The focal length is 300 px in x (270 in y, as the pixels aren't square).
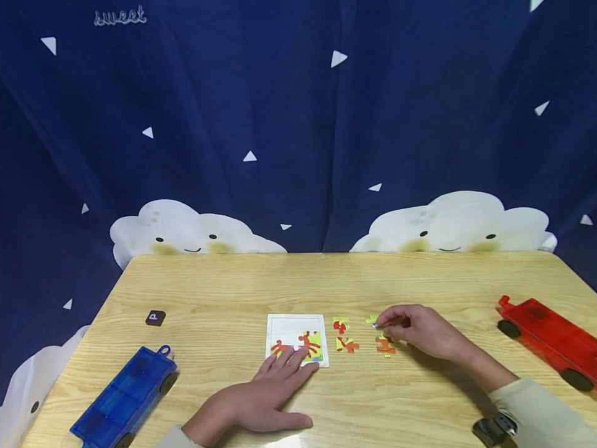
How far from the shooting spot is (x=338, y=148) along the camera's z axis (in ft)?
1.693

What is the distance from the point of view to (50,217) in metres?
0.476

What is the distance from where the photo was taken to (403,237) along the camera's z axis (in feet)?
2.319

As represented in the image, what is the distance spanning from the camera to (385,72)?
1.432ft

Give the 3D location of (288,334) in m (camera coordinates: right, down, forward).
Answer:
(-0.019, 0.227, 0.555)

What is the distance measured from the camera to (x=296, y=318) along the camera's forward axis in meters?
0.582

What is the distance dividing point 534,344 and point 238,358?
489mm

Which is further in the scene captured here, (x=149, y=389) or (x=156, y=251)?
(x=156, y=251)

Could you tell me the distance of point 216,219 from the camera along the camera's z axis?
2.107 feet

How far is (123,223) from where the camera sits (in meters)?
0.639

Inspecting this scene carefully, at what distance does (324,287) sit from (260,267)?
6.15 inches

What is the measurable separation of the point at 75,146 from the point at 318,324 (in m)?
0.572

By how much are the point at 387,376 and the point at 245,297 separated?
0.975 feet

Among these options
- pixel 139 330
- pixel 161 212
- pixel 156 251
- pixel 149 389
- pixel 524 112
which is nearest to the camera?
pixel 149 389

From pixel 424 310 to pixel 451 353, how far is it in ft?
0.243

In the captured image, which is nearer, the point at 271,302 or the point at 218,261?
the point at 271,302

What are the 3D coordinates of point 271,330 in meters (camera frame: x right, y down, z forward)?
(-0.052, 0.224, 0.561)

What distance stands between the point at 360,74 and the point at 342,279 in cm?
43.9

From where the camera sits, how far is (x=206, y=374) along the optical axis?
0.493m

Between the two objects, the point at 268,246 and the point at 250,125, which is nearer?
the point at 250,125

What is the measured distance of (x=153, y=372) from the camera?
45.2cm

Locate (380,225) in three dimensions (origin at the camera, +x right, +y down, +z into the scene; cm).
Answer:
(17.7, 0.3, 68.2)

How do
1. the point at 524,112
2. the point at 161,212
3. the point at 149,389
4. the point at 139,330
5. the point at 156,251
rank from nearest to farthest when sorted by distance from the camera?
the point at 149,389
the point at 524,112
the point at 139,330
the point at 161,212
the point at 156,251
